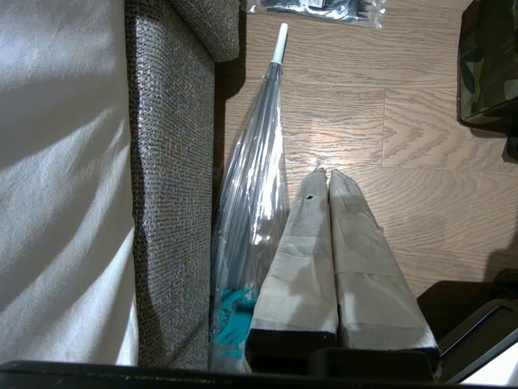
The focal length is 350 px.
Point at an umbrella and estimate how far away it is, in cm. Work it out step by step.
Position in the image: (251, 214)
Edges: (220, 191), (284, 203)
Span in pixels = sqrt((284 - 220)^2 + (203 - 191)^2) = 65 px
Actual span ≈ 10.3 cm
Distance from the camera = focal length * actual span / span in pixels = 350 * 10.3 / 65 = 55.5 cm
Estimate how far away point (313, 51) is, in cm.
58.5
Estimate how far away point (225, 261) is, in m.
0.518
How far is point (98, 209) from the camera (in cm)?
21.0
